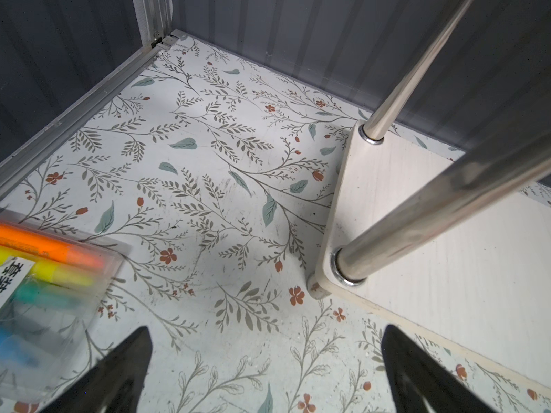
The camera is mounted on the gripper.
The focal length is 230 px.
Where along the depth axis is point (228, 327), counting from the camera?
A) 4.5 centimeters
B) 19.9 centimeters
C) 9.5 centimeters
B
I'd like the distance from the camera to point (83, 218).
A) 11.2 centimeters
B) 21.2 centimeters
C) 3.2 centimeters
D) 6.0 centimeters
B
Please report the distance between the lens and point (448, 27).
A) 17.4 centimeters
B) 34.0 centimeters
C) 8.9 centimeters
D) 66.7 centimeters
A
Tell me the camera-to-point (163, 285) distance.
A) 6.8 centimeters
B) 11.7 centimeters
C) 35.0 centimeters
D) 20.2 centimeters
D
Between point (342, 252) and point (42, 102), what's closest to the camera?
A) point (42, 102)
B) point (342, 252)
B
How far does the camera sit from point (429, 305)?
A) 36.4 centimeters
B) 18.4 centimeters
B
